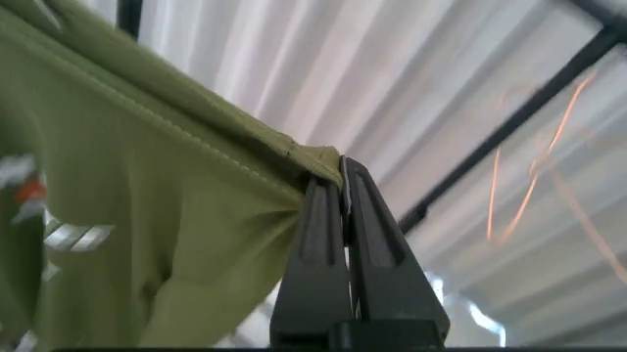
### How far into the scene is the surface at (378, 33), counting from the camera, in centimetres? No need to be exact. Say it as you would aloud.
One hundred eleven centimetres.

### What's the camera's distance to the surface at (591, 306), in centimetres? No need to be exact. Say it as you would aloud.
One hundred twenty-eight centimetres.

### How far into the scene is the surface at (581, 179), counting from the camera, in centimetres? No need to be exact. Say it as you would aloud.
One hundred seven centimetres.

### What is the distance between the camera and the surface at (620, 230), in centimetres? No need to be exact. Say it as you would aloud.
One hundred ten centimetres.

### Can you tell how far the surface at (602, 254) is from the camera, in centimetres? No need to be exact. Say it as you would aloud.
One hundred sixteen centimetres.

### Along the viewing direction, how far away is the surface at (433, 70), in centimetres? No need to be exact. Say it as you would aloud.
One hundred eight centimetres.

### What's the as-the-crow-flies distance from the surface at (378, 33) to the surface at (620, 230), in centimetres? No need to be exact. Say it as you would aloud.
One hundred nine centimetres.

### how far away is the surface at (448, 122) from the camera in this shot
In centimetres, please. No need to be exact. Say it as you would aloud.
One hundred fifteen centimetres.

